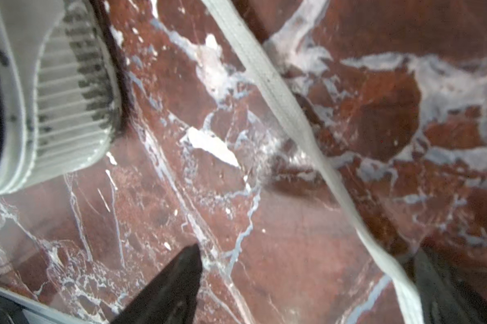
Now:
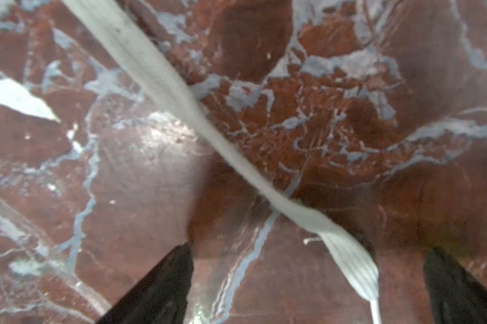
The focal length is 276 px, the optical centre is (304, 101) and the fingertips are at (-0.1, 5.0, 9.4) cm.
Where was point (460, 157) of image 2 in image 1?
out of view
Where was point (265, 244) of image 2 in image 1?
[378, 300]
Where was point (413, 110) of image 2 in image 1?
out of view
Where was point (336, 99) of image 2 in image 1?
[456, 186]
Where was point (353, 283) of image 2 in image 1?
out of view
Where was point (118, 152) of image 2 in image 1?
[274, 196]
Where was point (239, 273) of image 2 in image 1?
[351, 318]
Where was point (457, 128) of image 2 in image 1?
out of view
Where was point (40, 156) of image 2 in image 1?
[225, 189]
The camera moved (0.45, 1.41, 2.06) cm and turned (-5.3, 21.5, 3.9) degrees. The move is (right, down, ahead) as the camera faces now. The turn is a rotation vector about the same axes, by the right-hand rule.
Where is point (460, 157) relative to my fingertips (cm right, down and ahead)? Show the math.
In image 1: out of view, so can't triangulate
Depth: about 8.4 cm
Right of the camera = (x - centre x) * depth / focal length = (460 - 304) * 8.4 / 276 = 4.7 cm
Down from the camera = (y - centre y) * depth / focal length = (157 - 101) * 8.4 / 276 = 1.7 cm
Offset = (right, down, depth) - fingertips = (4.7, 1.7, 8.4) - (-0.1, 5.0, 9.4) = (4.8, -3.3, -1.0) cm
Between the fingers? no
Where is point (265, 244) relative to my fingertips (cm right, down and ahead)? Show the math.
In image 1: (378, 300)
Lens distortion: small
Corrected for the turn = (378, 300) rotated by (5.3, -21.5, -3.9) degrees = (283, 256)
Parallax in x = 283 - 265 = 18 px
Pixels from centre = 283 - 304 = -21 px
Depth = (focal length * move right - pixels from centre * move ahead) / parallax = (276 * 0.45 - (-21) * 2.06) / 18 = (124.2 - (-43.26)) / 18 = 167.46 / 18 = 9.3 cm
Right of the camera: about -1.3 cm
Down from the camera: about 4.5 cm
Offset = (right, down, depth) - fingertips = (-1.3, 4.5, 9.3) - (-0.1, 5.0, 9.4) = (-1.2, -0.5, -0.1) cm
Between the fingers? yes
